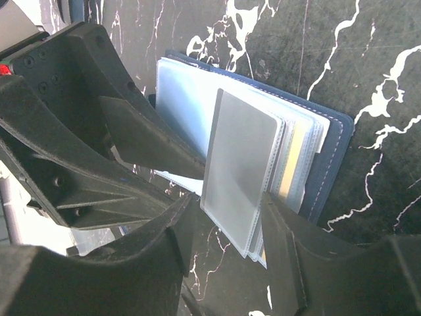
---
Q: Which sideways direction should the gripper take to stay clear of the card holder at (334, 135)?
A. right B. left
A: B. left
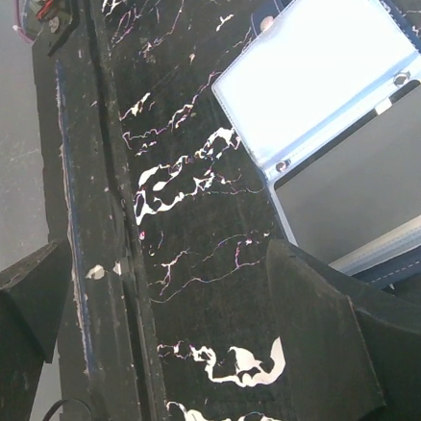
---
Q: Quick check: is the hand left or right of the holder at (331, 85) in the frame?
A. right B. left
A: B. left
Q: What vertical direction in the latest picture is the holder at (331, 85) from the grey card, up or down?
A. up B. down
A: A. up
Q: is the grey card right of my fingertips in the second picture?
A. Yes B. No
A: A. Yes
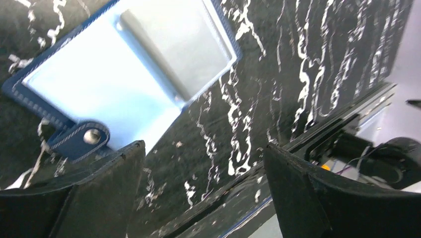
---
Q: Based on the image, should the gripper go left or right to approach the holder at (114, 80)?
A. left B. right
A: A. left
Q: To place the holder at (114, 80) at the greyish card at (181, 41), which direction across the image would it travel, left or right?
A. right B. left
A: A. right
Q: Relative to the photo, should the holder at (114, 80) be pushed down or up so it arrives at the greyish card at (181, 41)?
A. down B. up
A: B. up
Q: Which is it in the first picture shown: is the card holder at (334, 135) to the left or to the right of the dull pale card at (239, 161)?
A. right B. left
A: A. right
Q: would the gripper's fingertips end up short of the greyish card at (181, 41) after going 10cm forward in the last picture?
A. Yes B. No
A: B. No
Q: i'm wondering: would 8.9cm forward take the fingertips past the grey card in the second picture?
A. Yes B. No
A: A. Yes
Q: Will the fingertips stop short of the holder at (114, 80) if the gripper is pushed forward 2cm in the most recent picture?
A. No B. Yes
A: B. Yes
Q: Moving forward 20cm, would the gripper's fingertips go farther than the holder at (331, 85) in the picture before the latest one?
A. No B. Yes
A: B. Yes
